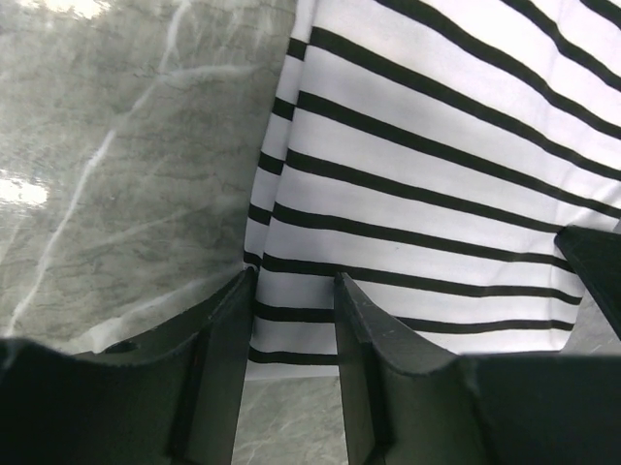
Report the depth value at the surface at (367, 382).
65 mm.
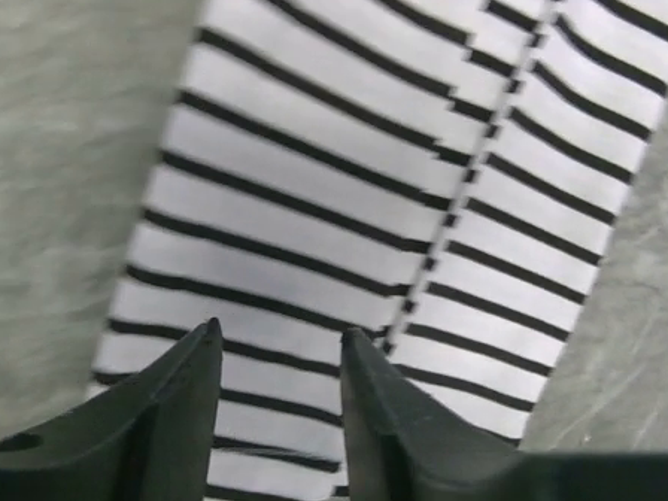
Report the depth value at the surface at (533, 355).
274 mm.
